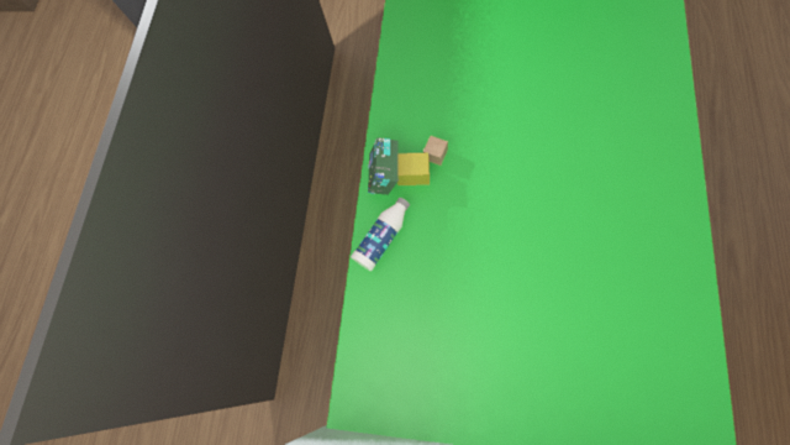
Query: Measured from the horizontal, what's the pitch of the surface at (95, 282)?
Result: 90 degrees.
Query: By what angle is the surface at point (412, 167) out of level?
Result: 0 degrees.
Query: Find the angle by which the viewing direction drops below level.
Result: 71 degrees.
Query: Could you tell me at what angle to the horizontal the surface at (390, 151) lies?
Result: 21 degrees.
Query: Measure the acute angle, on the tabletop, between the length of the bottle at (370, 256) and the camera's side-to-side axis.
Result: 56 degrees.
